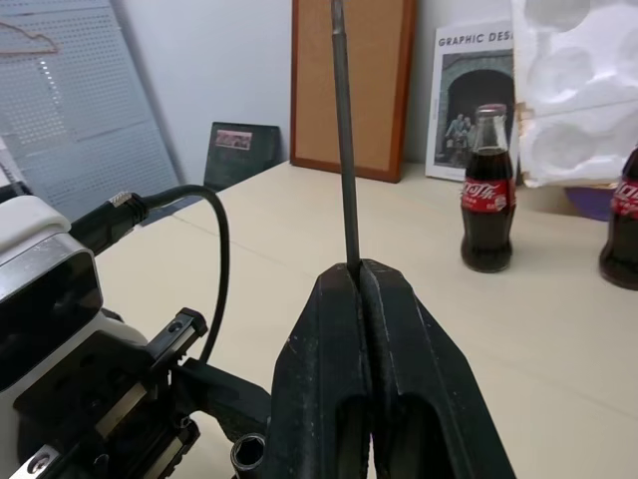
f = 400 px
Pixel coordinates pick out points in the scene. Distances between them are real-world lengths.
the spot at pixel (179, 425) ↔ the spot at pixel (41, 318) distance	2.9 inches
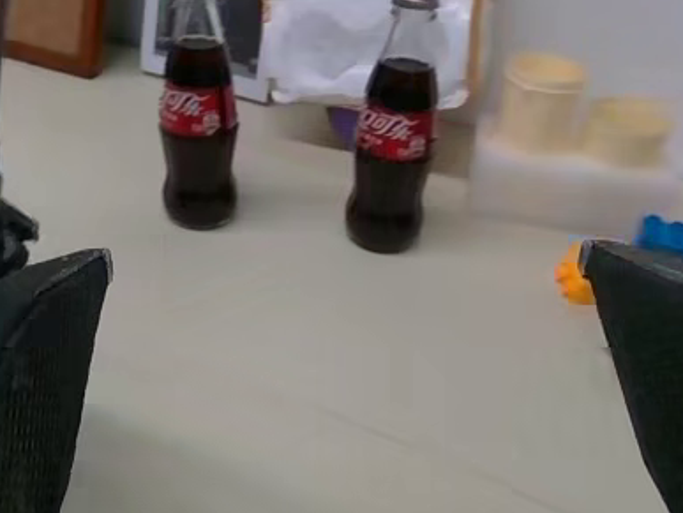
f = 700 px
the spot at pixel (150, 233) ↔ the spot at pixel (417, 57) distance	9.0 inches
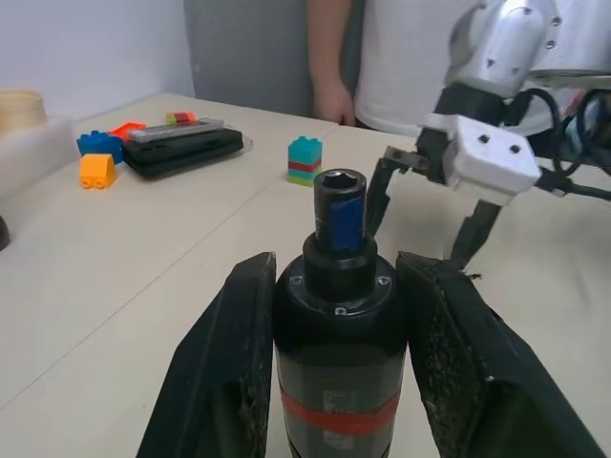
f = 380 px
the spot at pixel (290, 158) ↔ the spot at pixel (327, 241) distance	14.7 inches
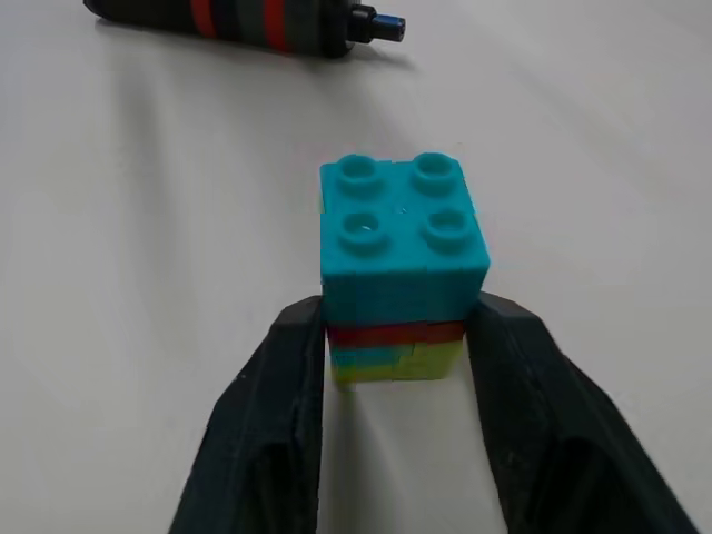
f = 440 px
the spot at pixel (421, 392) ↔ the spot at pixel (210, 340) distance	2.3 inches
